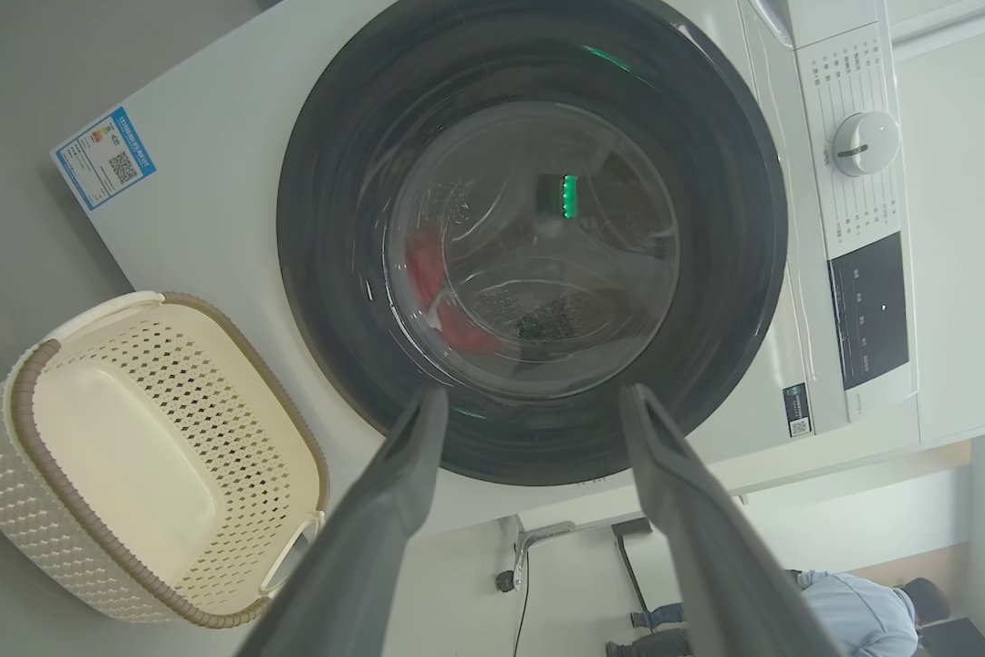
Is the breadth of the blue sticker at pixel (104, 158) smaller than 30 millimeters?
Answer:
No.
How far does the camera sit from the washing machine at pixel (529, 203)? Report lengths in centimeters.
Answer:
About 44.1 centimeters.
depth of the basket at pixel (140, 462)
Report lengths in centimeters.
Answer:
About 44.4 centimeters.
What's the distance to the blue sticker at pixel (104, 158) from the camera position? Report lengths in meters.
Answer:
About 0.395 meters.
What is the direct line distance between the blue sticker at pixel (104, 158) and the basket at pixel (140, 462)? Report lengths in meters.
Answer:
About 0.297 meters.
